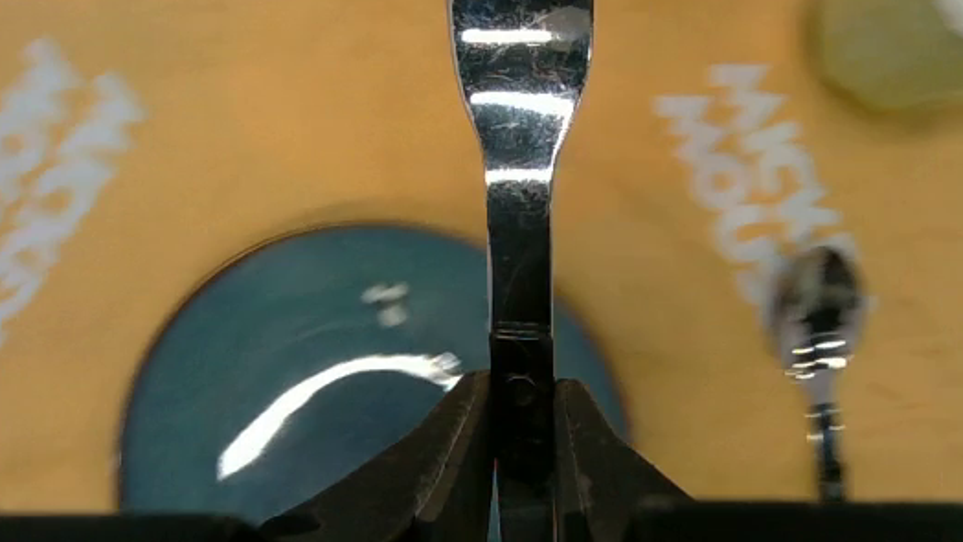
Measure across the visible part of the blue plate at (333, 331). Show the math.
Actual size ≈ 17.3 cm
Edges: (119, 482), (472, 246)
Apparent size = √((472 - 119)² + (482 - 246)²) = 425 px
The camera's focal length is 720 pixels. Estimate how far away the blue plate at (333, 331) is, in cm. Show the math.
Depth = focal length · actual size / apparent size = 720 · 17.3 / 425 = 29.3 cm
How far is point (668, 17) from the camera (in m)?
0.31
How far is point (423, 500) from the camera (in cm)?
8.2
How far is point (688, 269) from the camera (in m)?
0.32
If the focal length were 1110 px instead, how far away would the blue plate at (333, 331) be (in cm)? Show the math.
Depth = focal length · actual size / apparent size = 1110 · 17.3 / 425 = 45.2 cm
